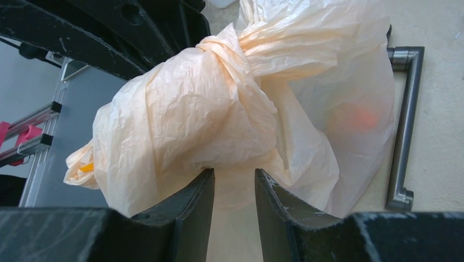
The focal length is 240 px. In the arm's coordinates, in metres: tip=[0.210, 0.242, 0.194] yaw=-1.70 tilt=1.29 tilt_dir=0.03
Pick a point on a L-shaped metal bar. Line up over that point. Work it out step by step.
L-shaped metal bar: at (405, 55)
Spot straight below the gripper: (233, 176)
Error right in the image: about 0.145 m
Error up in the image: about 0.161 m
Image right, in the arm's axes = (cos(yaw), sin(yaw)) = (cos(-1.70), sin(-1.70)) = (-0.129, -0.992)
Image up, in the arm's axes = (-sin(yaw), cos(yaw)) = (0.992, -0.129)
Move = error right * image right + error up * image up = 0.145 * (-0.129, -0.992) + 0.161 * (0.992, -0.129) = (0.141, -0.165) m
Goal = tip + move = (0.210, 0.242) + (0.141, -0.165) = (0.351, 0.077) m
Length of the move = sqrt(0.141^2 + (-0.165)^2) = 0.217 m
Lined up before the move (within 0.02 m)? 0.217 >= 0.02, so no
